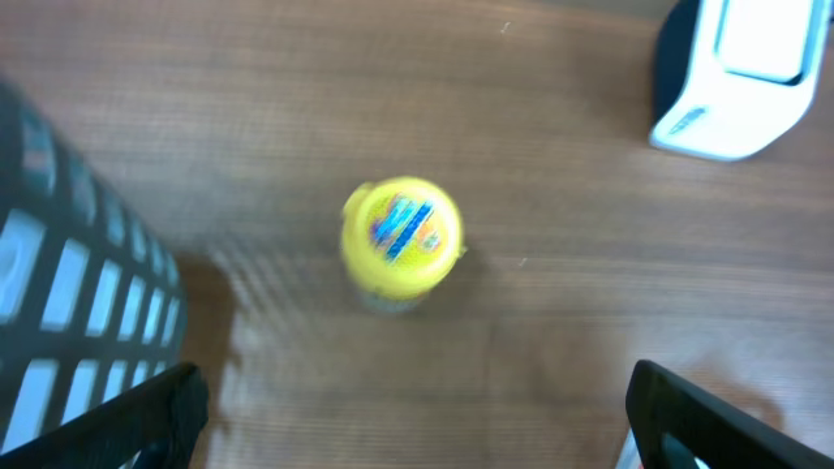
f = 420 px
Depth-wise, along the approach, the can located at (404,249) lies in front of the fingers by 10 centimetres.
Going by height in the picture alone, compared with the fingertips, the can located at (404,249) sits higher.
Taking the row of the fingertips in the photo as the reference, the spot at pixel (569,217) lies above it.
